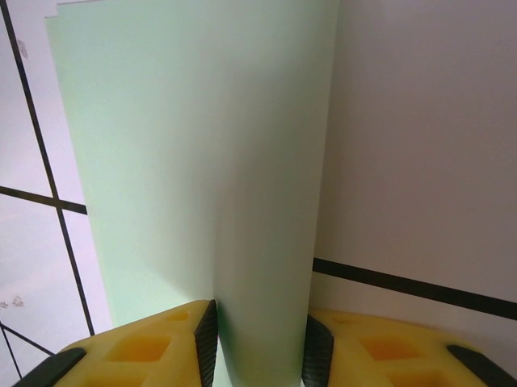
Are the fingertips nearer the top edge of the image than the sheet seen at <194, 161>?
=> no
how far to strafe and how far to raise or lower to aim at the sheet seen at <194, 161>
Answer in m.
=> 0.017 m left and 0.047 m up
